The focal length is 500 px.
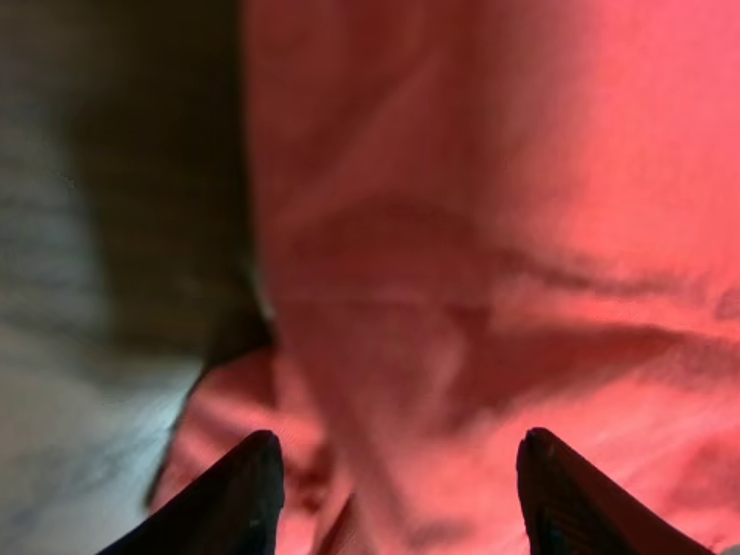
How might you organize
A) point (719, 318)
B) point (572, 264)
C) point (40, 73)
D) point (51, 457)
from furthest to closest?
1. point (719, 318)
2. point (572, 264)
3. point (51, 457)
4. point (40, 73)

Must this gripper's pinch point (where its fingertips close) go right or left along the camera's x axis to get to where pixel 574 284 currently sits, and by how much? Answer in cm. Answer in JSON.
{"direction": "right", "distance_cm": 5.0}

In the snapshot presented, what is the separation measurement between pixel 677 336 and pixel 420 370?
0.278ft

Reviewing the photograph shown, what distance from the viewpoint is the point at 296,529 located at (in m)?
0.129

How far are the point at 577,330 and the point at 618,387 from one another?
0.087 feet

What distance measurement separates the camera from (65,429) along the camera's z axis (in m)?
0.106

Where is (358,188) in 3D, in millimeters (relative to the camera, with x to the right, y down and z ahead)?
(-2, -19, 108)

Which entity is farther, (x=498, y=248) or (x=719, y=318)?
(x=719, y=318)

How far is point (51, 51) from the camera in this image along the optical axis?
8.4 cm

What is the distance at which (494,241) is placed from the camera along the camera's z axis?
122 millimetres

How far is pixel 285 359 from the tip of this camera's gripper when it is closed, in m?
0.034

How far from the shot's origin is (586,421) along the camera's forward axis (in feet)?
0.482

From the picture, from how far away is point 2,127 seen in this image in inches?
3.40

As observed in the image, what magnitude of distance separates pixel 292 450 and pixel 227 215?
59 mm

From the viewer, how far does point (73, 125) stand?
0.291 ft

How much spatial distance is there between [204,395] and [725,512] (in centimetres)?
19.6

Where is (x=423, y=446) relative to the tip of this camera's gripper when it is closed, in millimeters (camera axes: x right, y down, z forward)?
(9, 12, 39)

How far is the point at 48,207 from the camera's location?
0.092 meters

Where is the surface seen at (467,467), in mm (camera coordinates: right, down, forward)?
(28, 55, 142)

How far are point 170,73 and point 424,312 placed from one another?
0.073 meters

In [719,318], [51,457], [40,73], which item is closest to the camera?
[40,73]

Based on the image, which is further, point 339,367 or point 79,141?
point 339,367

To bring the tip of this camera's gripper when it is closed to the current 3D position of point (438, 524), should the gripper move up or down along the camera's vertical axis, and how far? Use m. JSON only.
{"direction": "down", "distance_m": 0.039}

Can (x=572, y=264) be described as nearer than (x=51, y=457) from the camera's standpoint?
No

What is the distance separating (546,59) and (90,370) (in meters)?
0.117

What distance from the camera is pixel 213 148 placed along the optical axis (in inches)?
3.75

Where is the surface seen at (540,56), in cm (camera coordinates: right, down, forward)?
(3.8, -4.9, 10.9)
